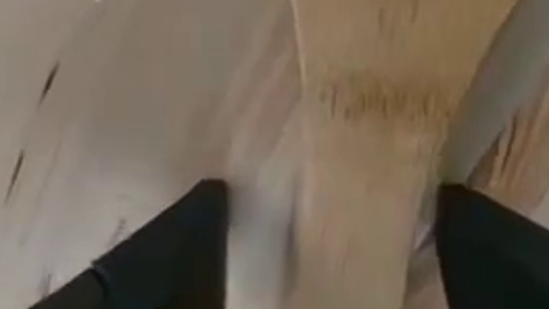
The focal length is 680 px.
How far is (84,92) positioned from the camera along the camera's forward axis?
0.259 ft

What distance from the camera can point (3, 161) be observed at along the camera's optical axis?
8.4 cm

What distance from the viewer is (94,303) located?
0.07m

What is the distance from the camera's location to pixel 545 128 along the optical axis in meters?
0.08

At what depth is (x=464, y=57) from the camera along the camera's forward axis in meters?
0.08

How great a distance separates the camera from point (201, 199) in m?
0.09

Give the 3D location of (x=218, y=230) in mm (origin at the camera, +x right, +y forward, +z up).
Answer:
(-7, 85, -9)

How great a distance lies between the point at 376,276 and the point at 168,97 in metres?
0.04

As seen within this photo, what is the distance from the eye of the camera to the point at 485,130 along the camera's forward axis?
0.279ft

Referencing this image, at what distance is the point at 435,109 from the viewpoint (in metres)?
0.09

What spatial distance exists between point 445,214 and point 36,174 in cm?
5.3

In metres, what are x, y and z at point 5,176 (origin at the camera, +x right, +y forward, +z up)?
(-0.034, 0.086, -0.003)

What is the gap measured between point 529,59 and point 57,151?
58mm

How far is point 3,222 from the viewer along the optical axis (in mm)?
89

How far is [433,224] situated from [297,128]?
2.3 centimetres

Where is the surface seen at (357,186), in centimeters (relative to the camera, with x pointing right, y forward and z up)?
(1.1, 9.1, -0.4)

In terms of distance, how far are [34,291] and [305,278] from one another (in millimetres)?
38
